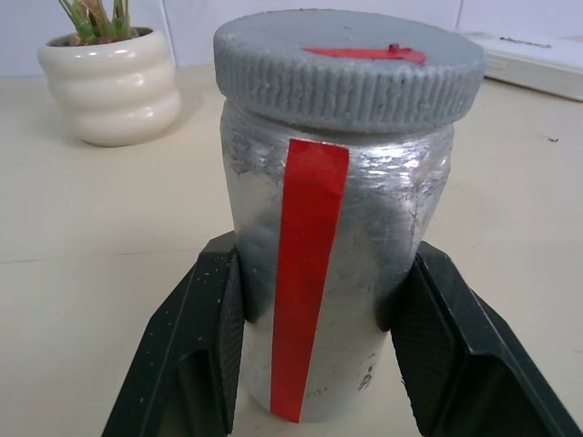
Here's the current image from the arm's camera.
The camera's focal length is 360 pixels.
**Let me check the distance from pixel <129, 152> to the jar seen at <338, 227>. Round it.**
29 centimetres

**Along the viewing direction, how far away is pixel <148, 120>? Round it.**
29 centimetres

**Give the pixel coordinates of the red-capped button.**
This photo doesn't show any red-capped button.

